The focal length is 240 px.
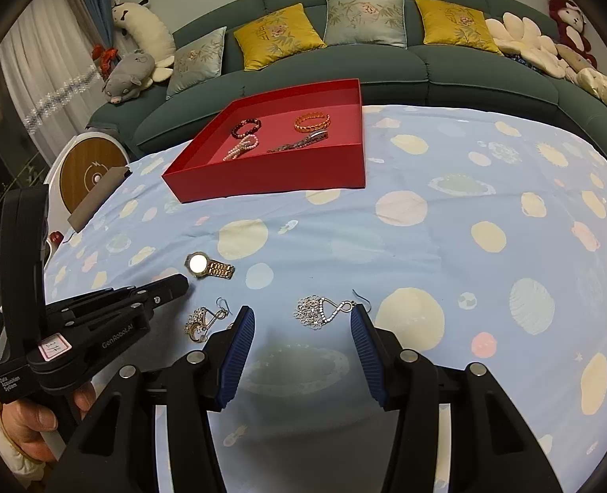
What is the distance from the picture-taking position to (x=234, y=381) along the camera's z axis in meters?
0.080

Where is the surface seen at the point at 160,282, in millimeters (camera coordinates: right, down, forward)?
(-111, 28, 165)

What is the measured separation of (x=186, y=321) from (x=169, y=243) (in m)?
0.111

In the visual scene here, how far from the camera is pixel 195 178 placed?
0.835 ft

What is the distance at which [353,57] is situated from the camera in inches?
27.78

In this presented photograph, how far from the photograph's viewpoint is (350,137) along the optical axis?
295 mm

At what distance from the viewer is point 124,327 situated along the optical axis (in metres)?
0.095

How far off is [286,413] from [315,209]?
171 mm

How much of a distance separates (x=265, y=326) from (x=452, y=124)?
0.355m

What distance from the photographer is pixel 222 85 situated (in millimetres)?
867

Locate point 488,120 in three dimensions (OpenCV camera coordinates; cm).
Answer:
(30.0, -20.3, 26.7)

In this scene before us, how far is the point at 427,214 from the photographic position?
0.629 feet

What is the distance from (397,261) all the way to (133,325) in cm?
17.8

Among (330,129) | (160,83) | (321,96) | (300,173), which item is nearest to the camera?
(300,173)

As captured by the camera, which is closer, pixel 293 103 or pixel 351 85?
pixel 351 85

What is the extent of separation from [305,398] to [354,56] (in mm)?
1020

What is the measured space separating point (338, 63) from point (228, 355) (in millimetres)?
966

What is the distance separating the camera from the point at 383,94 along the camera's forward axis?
719 millimetres

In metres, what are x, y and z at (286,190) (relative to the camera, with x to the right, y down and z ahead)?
(-0.018, -0.059, 0.251)

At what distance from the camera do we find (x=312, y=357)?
0.477 feet

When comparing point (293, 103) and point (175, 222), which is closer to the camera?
point (175, 222)

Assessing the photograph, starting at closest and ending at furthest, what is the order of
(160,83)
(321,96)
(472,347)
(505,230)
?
(472,347) → (505,230) → (321,96) → (160,83)
